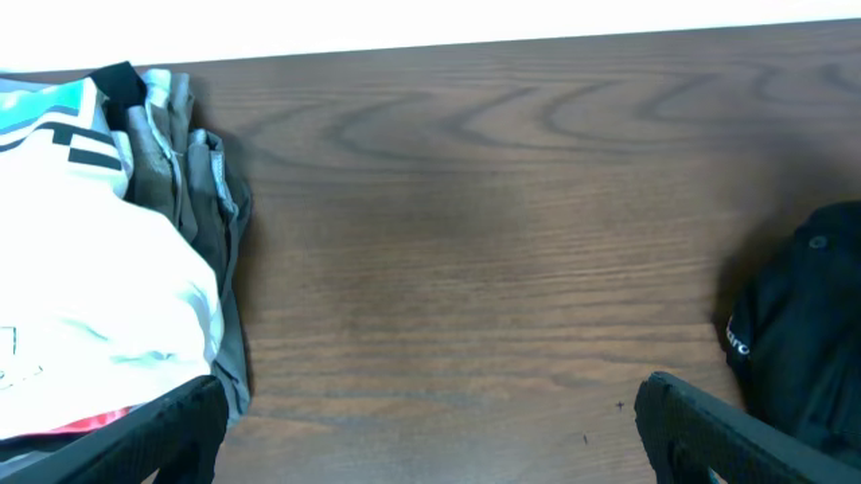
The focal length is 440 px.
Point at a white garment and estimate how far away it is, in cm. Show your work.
Pixel: (112, 323)
Edges: (111, 187), (111, 409)
Size in the image = 409 - 187 = 222 px
True size ~ 11.6 cm
Depth = focal length * true size / size in the image = 440 * 11.6 / 222 = 23.0 cm
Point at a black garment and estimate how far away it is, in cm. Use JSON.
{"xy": [794, 331], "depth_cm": 32.6}
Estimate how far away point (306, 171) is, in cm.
39.1
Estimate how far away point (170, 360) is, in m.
0.241
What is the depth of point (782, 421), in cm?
31.4
